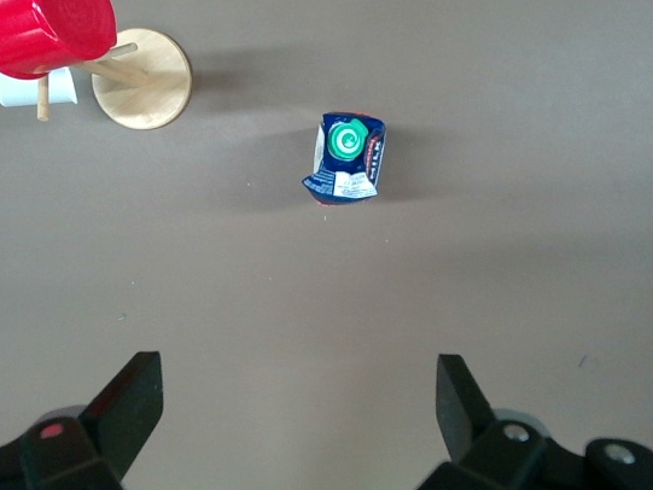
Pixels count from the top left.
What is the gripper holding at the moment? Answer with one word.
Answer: Nothing
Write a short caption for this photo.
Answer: Open gripper facing a blue package and a cup stand
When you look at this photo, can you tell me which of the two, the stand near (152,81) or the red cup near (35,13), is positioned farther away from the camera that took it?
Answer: The stand.
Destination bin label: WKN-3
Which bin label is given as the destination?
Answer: WKN-3
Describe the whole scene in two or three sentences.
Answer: A dark blue package with a green swirl sits on a plain grey surface. At the upper left, a red cup and a pale cup hang on a wooden stand with a round base. Two black gripper fingers reach in from the bottom corners, with nothing between them.
